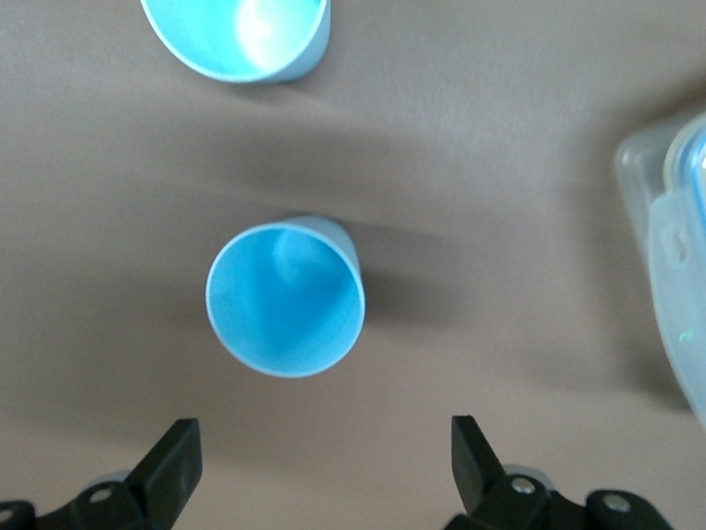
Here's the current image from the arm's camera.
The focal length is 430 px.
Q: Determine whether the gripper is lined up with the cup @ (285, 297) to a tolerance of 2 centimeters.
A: no
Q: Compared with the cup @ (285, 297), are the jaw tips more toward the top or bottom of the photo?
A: bottom
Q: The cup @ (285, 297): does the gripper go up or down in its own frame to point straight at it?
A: up
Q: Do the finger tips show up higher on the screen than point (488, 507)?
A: yes
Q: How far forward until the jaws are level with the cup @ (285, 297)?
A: 11.2 centimeters
